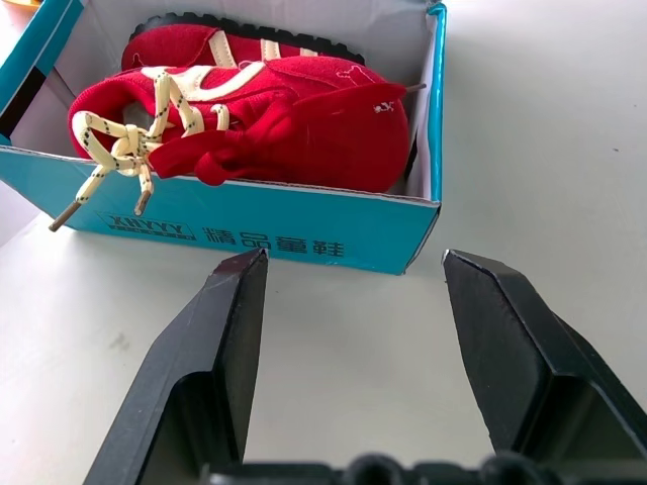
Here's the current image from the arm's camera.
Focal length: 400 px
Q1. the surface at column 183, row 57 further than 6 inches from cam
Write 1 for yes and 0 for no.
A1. 1

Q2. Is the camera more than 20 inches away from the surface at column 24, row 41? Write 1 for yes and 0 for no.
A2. 0

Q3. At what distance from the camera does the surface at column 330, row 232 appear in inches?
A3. 7.4 inches

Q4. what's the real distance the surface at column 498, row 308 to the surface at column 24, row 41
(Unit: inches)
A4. 9.7 inches

